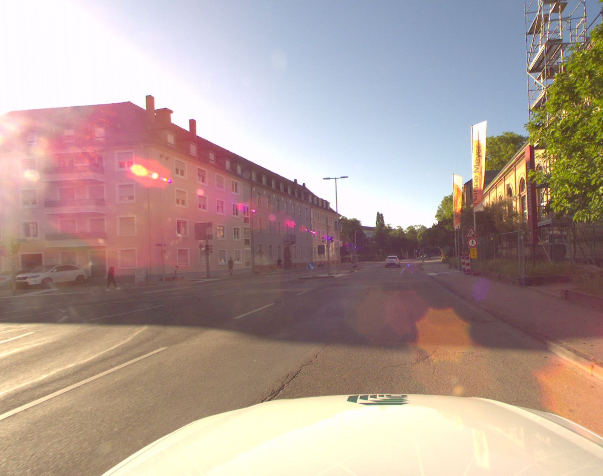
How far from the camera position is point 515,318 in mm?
7046

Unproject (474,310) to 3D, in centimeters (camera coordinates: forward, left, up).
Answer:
(933, -477, -197)

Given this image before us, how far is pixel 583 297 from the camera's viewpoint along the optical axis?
7.93 metres

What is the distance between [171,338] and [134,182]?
28.8m

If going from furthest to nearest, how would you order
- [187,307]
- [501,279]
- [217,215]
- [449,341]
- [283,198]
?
[283,198], [217,215], [501,279], [187,307], [449,341]

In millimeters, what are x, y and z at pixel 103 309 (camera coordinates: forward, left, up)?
(13857, 6454, -2426)

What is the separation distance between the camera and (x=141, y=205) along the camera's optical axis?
33.4 meters

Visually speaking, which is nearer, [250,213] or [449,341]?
[449,341]

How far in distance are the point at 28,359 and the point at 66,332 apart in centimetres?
270

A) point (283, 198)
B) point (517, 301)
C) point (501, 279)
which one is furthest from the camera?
point (283, 198)

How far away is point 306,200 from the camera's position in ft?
220

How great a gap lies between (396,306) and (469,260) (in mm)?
14315

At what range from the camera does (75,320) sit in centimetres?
1139

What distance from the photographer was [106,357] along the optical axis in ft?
21.2

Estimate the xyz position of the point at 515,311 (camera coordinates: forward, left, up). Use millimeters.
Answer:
(7917, -5100, -1729)

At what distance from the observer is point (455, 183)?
38946 mm

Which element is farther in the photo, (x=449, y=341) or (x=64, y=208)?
(x=64, y=208)

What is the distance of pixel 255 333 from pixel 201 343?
1.11 metres

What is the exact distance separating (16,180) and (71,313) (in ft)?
95.9

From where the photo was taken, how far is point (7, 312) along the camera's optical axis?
50.8 ft

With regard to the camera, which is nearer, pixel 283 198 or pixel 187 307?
pixel 187 307

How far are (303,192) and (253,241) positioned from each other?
71.9ft

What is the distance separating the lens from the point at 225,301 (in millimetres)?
14011
